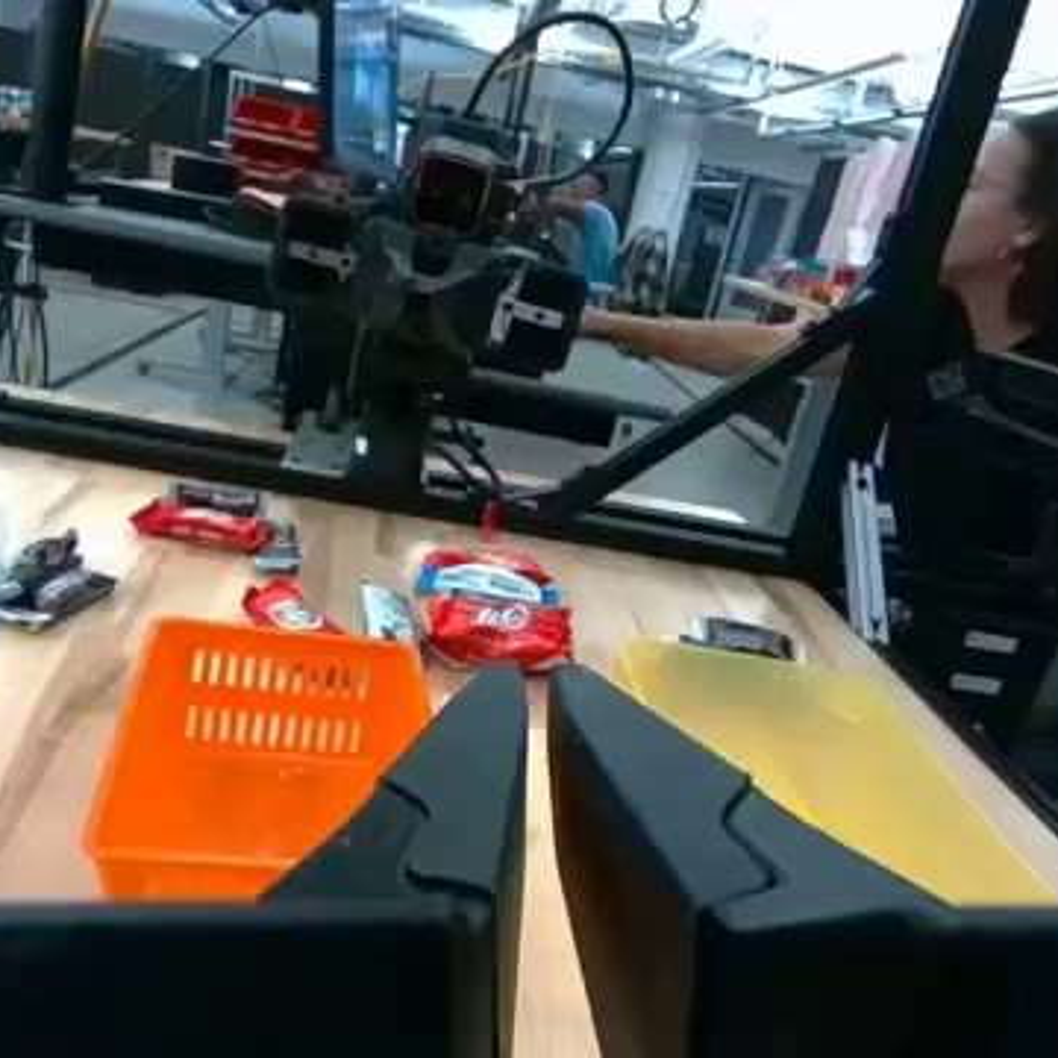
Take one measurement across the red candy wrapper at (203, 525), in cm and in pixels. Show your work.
Physical span ≈ 8.8 cm
Edge pixels: (137, 513), (267, 537)
Span in pixels = sqrt((267 - 137)^2 + (537 - 513)^2) = 132 px
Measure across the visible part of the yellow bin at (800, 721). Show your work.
Physical span ≈ 17.8 cm
Edge pixels: (670, 644), (1042, 881)
Span in pixels = sqrt((1042 - 670)^2 + (881 - 644)^2) = 441 px
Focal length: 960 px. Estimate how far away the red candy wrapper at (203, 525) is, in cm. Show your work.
Depth = focal length * physical span / span in pixels = 960 * 8.8 / 132 = 64.0 cm
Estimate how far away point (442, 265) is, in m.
0.564
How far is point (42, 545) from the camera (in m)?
0.540
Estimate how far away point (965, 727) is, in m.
0.588
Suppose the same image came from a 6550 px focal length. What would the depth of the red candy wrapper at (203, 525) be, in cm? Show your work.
Depth = focal length * physical span / span in pixels = 6550 * 8.8 / 132 = 436.7 cm
